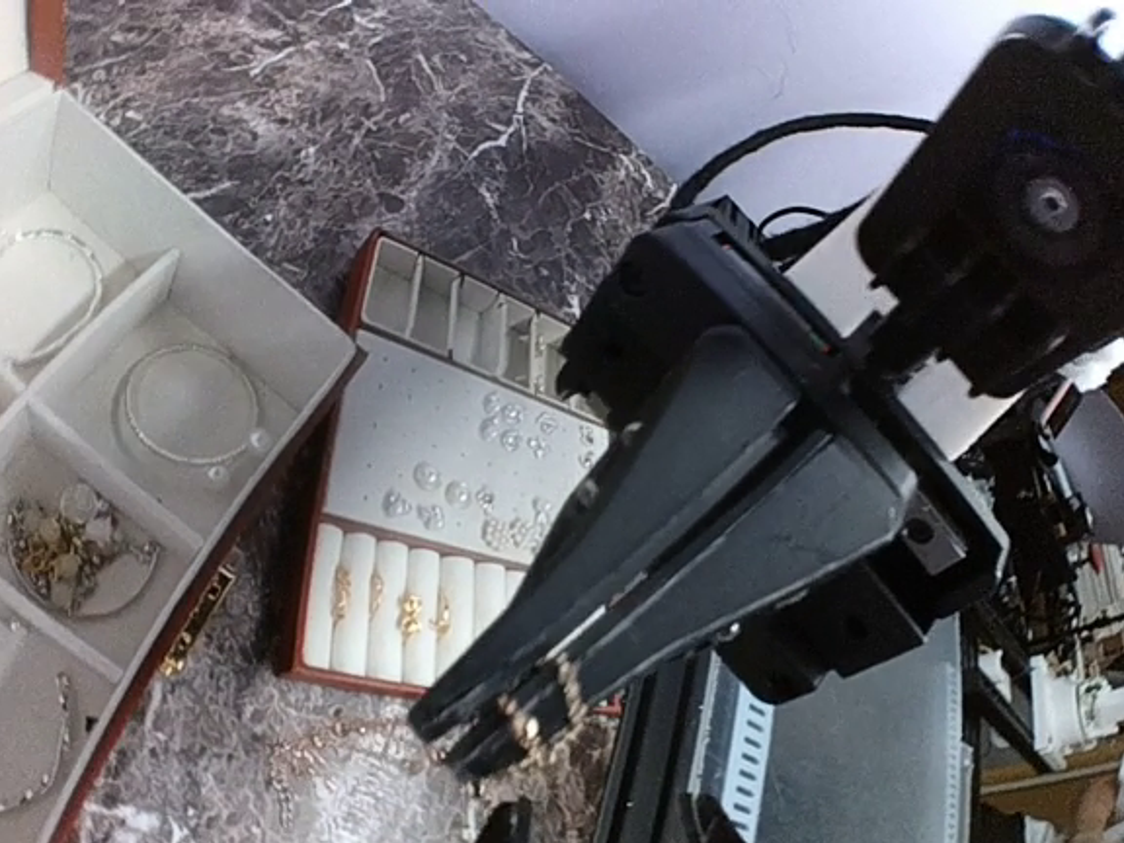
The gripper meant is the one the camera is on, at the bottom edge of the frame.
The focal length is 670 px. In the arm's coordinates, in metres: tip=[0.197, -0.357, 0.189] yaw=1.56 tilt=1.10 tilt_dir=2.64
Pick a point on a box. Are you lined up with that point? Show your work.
Box: at (160, 371)
Going straight down, the gripper lands at: (278, 790)
Gap right in the image: about -0.079 m
Gap up in the image: about 0.149 m
Image right, in the arm's axes = (cos(yaw), sin(yaw)) = (cos(1.56), sin(1.56)) = (0.011, 1.000)
Image up, in the arm's axes = (-sin(yaw), cos(yaw)) = (-1.000, 0.011)
Move = gap right * image right + gap up * image up = -0.079 * (0.011, 1.000) + 0.149 * (-1.000, 0.011) = (-0.150, -0.077) m
Target = tip + move = (0.197, -0.357) + (-0.150, -0.077) = (0.047, -0.434) m
Distance to move = sqrt((-0.150)^2 + (-0.077)^2) = 0.169 m
Lined up (within 0.02 m)? 0.169 >= 0.02, so no
